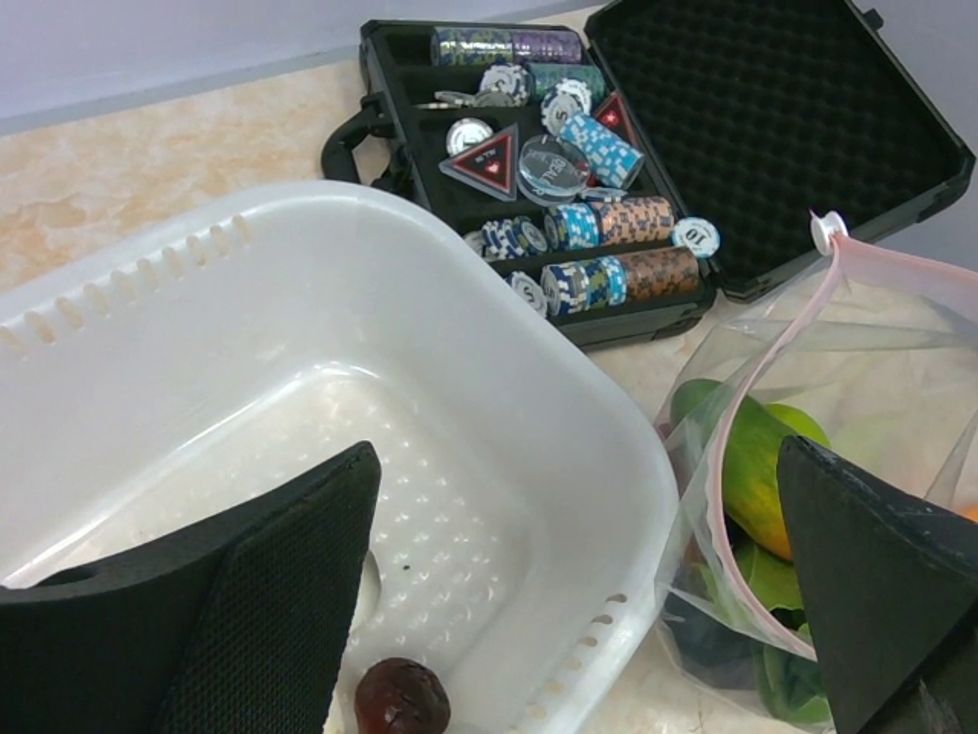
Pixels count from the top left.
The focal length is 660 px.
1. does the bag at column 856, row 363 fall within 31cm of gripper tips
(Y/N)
Y.
